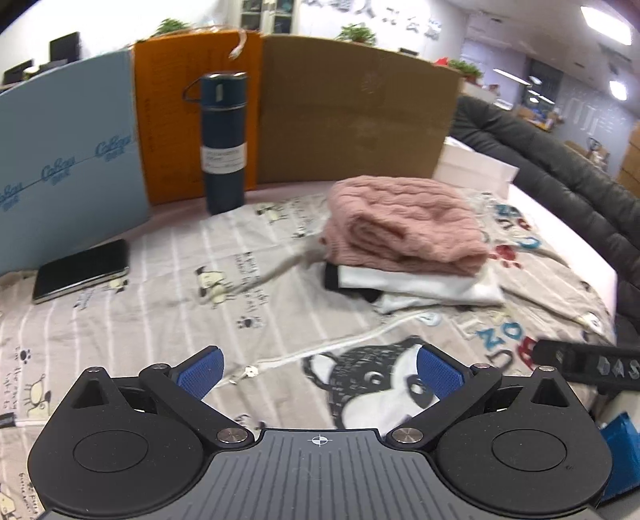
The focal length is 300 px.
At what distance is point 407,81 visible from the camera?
1.513 ft

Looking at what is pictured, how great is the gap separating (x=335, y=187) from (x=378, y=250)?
9.6cm

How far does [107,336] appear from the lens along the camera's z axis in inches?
9.83

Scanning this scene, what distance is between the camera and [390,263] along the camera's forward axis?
34.9 cm

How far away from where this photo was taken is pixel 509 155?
4.728 ft

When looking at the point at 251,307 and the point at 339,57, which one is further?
the point at 339,57

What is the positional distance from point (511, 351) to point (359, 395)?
0.675 ft

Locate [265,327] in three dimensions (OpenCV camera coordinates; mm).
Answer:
(-58, 54, 299)

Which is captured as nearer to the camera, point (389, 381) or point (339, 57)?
point (389, 381)

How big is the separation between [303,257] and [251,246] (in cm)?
8.2

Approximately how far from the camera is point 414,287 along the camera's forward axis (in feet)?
1.100

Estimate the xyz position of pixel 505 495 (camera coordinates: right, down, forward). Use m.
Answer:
(0.035, 0.041, 0.036)

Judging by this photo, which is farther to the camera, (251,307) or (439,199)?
(439,199)

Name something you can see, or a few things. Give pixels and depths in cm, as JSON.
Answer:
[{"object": "whole phone", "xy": [81, 270], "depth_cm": 30.5}, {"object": "dark flask", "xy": [222, 142], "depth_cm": 36.1}]

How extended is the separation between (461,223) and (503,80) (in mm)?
7035

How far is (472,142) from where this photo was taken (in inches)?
64.21

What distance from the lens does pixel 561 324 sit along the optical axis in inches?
12.90

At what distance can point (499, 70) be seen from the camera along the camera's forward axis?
173.50 inches
